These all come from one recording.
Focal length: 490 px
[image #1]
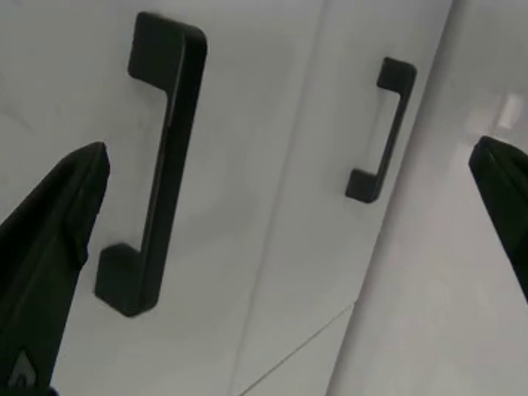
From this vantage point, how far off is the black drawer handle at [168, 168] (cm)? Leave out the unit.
18
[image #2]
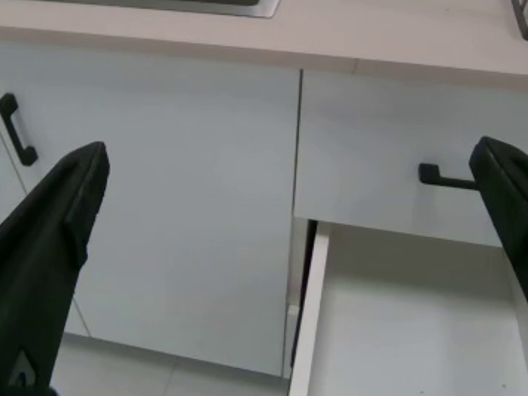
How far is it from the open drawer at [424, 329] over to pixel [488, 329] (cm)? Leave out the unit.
9
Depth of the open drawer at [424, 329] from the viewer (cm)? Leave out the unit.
71
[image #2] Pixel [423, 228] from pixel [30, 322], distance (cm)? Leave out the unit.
56
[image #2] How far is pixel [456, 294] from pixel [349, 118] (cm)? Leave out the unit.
39
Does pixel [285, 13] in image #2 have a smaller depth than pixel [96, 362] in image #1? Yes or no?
No
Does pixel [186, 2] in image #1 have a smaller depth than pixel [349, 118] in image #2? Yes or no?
Yes
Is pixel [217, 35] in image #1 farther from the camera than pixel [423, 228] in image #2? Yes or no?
No
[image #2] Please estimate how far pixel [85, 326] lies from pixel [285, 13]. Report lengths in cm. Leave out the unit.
68
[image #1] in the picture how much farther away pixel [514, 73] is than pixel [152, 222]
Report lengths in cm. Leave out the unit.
29
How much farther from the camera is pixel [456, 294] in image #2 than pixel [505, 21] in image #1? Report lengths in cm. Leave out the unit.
29
